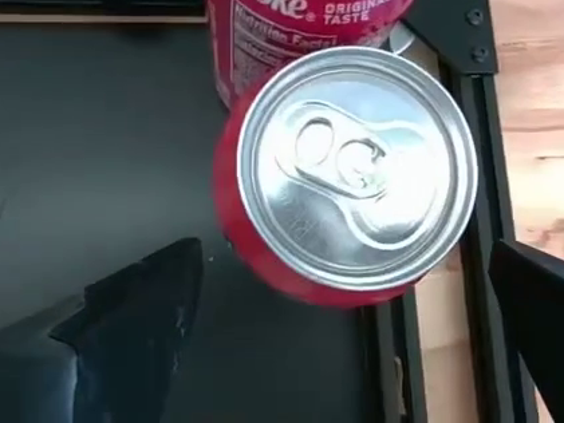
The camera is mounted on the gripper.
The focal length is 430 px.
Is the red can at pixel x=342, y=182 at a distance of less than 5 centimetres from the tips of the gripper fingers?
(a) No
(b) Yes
b
